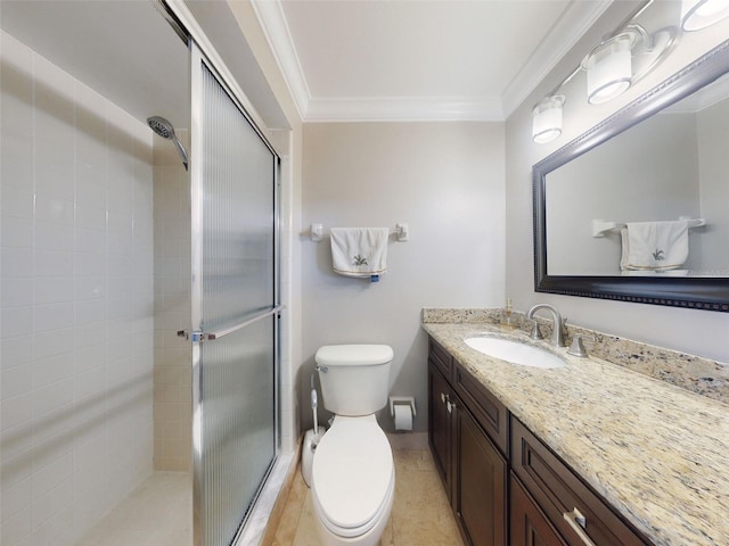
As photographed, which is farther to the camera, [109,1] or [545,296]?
[545,296]

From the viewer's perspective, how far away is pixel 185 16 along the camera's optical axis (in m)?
0.68

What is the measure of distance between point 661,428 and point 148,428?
219 cm

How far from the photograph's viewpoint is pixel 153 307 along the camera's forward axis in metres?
1.49

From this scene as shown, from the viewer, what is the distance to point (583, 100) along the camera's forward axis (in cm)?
111

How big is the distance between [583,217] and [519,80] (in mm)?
923

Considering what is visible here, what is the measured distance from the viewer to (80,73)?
112 centimetres

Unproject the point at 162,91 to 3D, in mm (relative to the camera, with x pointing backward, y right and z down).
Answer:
(-1243, -1006, -904)

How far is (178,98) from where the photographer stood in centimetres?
129

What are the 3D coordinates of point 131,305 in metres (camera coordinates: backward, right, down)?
(-1.38, -1.29, 0.18)

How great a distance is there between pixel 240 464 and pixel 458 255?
1.60 meters

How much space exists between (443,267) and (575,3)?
51.9 inches

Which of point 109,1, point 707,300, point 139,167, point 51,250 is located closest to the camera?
point 707,300

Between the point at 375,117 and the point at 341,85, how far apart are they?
278 mm

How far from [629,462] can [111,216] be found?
6.78ft

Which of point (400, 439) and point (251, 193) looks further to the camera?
point (400, 439)

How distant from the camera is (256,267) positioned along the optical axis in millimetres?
1179

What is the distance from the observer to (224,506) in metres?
0.88

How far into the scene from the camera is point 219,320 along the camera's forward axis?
862 millimetres

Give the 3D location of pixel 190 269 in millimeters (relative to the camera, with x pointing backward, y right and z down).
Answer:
(-724, -503, -12)

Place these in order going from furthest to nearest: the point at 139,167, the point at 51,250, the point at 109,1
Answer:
the point at 139,167 → the point at 51,250 → the point at 109,1

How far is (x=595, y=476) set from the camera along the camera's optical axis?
0.42m
